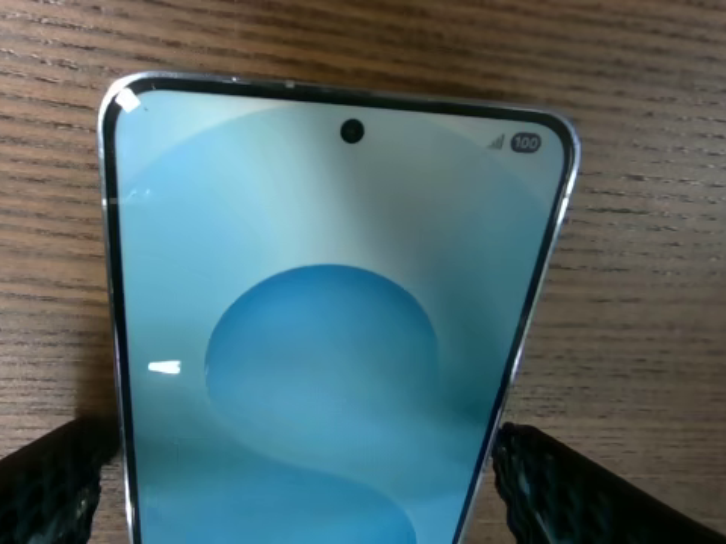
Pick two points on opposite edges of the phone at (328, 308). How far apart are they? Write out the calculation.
Actual size ≈ 7.1 cm
Endpoints: (112, 308), (531, 308)
Size in the image = 531 − 112 = 419 px
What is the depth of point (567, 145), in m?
0.075
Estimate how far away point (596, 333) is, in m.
0.100
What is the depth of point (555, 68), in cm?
7.8
